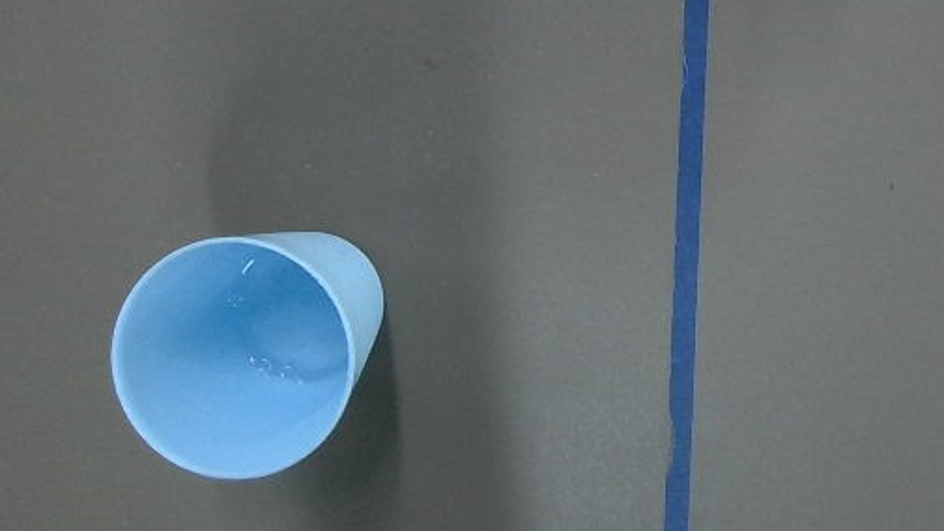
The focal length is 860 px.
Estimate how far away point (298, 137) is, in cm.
34.9
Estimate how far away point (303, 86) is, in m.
0.35
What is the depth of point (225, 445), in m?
0.28
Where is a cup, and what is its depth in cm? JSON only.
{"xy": [243, 339], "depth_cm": 33.8}
